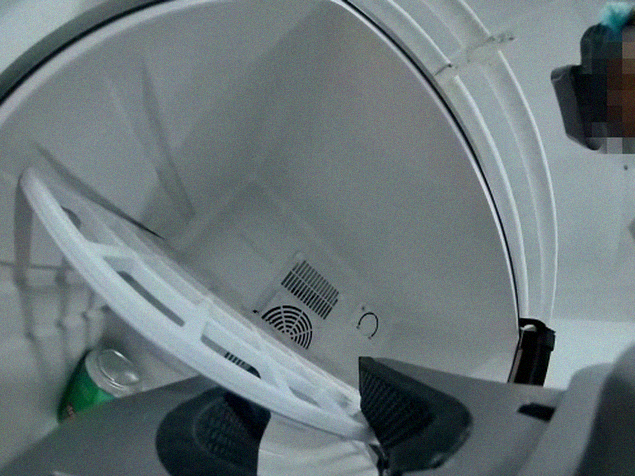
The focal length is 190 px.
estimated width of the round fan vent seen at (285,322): 1.5 inches
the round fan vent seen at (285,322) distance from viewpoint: 9.0 inches
